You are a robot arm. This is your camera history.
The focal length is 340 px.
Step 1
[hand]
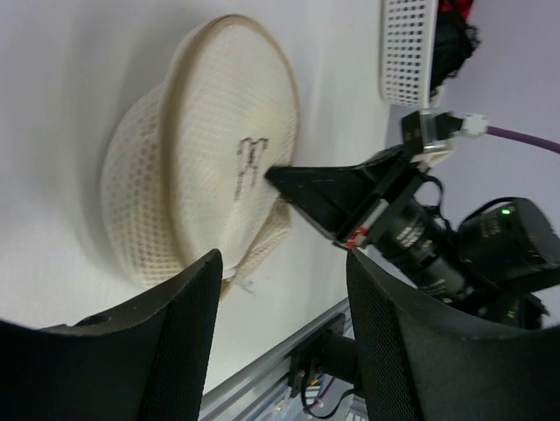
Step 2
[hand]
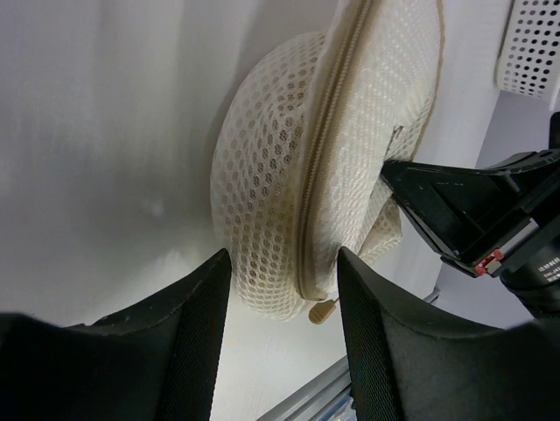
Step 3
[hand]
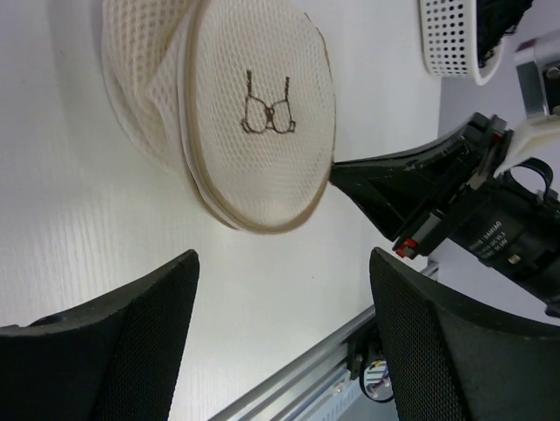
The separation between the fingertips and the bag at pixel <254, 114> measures 10.0 cm.
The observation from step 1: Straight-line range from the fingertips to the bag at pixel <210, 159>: 6.3 cm.
